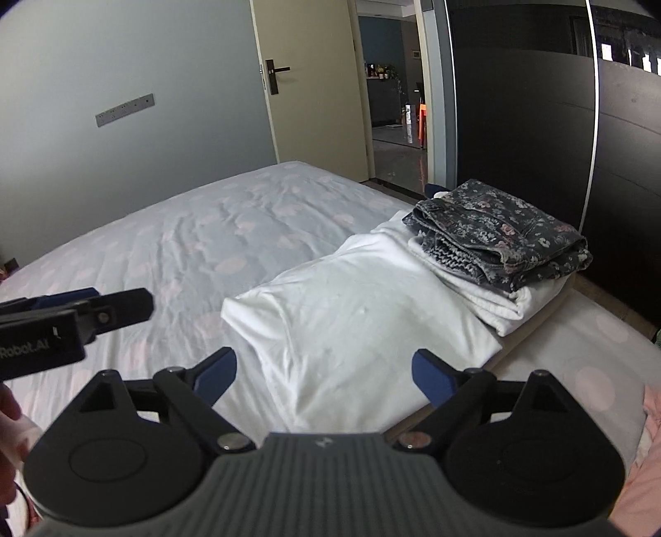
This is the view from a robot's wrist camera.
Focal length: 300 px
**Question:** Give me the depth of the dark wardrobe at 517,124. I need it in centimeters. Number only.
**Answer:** 116.3

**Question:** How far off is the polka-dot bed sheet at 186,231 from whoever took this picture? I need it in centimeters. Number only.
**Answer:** 84.4

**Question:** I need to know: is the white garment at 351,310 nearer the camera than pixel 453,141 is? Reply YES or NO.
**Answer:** YES.

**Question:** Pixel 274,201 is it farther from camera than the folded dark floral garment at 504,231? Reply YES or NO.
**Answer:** YES.

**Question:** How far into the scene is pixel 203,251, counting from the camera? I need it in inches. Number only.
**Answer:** 28.6

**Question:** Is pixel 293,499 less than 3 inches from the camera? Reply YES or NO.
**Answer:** YES.

